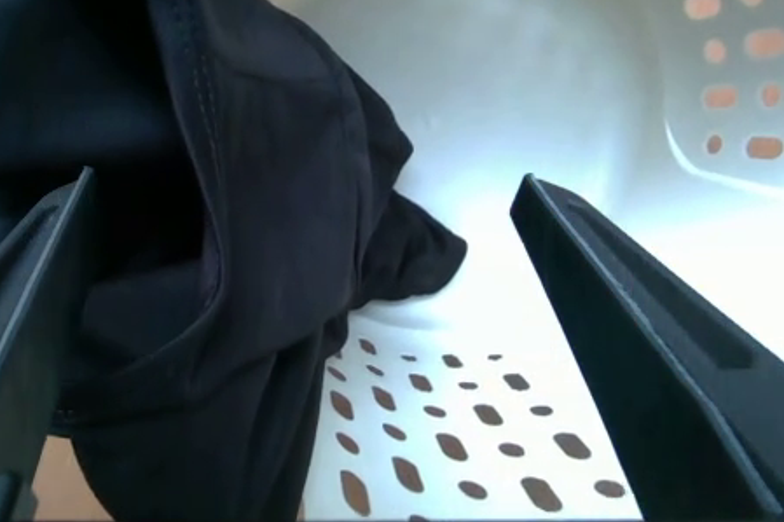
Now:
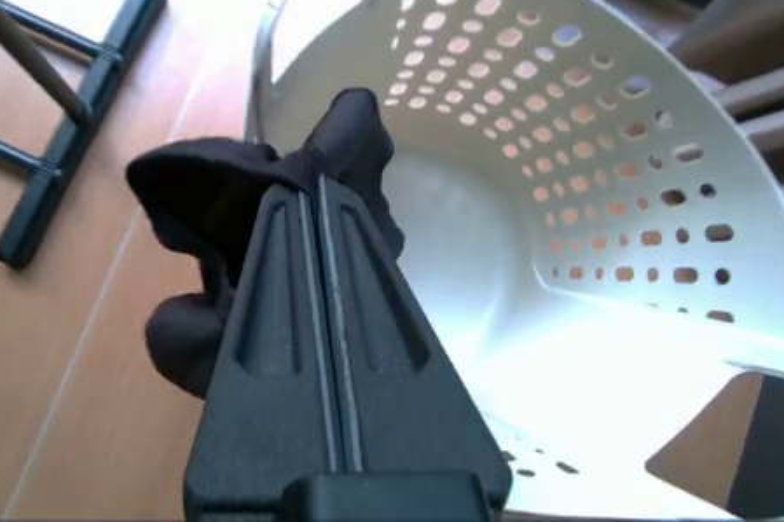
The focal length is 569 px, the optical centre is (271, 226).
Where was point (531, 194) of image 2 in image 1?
[680, 6]
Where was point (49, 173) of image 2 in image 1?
out of view
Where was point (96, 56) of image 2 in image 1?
out of view
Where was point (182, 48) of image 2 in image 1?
out of view
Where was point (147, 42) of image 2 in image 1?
out of view
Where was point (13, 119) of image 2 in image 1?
out of view
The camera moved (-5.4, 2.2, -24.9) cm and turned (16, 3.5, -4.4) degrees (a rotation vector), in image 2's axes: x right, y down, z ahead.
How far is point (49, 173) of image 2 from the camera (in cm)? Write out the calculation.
In image 1: out of view, so can't triangulate
Estimated depth ≈ 64.6 cm
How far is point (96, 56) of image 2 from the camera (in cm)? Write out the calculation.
In image 1: out of view, so can't triangulate
Estimated depth ≈ 67.7 cm
